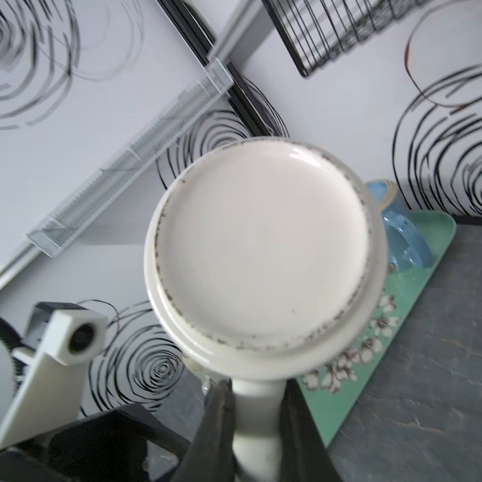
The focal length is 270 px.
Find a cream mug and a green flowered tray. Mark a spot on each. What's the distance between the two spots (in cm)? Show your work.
Cream mug: pixel (266, 248), depth ≈ 8.1 cm
Green flowered tray: pixel (333, 385), depth ≈ 35.7 cm
Gap in the image plane ≈ 20.5 cm
Depth gap = 35.7 − 8.1 = 27.6 cm
Straight-line distance = √(gap in the image plane² + depth gap²) = √(20.5² + 27.6²) = 34.4 cm
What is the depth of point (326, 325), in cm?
7.1
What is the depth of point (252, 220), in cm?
8.4
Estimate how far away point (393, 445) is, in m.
0.28
